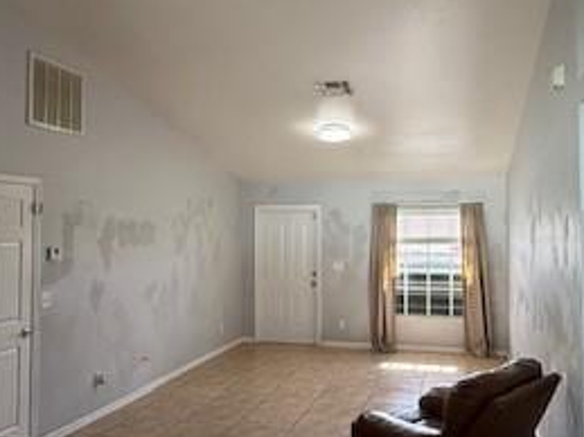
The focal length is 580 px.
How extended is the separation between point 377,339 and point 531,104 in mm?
3801

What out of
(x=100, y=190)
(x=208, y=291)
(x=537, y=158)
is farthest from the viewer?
(x=208, y=291)

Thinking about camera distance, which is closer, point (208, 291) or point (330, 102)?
point (330, 102)

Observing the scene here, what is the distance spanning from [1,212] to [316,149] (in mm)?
3522

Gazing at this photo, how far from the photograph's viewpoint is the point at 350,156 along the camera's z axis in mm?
6635

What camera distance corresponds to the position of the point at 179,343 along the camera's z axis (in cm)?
621

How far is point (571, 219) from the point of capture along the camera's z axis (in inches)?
113

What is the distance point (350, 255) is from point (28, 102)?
15.4 feet

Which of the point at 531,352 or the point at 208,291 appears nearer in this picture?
the point at 531,352

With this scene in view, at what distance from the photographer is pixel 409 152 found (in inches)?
253

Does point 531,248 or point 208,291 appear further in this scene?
point 208,291

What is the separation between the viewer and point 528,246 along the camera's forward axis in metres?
4.67

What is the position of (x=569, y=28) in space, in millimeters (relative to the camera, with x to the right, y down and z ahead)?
(1441, -988, 2901)

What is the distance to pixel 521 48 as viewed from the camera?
419 cm

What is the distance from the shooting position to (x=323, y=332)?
7.74 metres

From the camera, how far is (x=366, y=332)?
7.60 metres

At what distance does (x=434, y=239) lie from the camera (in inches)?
292

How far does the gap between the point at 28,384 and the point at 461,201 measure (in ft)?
17.4

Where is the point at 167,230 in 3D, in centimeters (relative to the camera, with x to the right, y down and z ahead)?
(-125, 12, 593)

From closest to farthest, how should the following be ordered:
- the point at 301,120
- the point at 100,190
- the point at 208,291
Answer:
the point at 100,190, the point at 301,120, the point at 208,291

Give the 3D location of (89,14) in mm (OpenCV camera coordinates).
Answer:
(-1367, -1393, 3946)

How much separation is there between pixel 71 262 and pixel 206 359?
2.80m

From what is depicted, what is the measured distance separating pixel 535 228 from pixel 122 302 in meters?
3.50
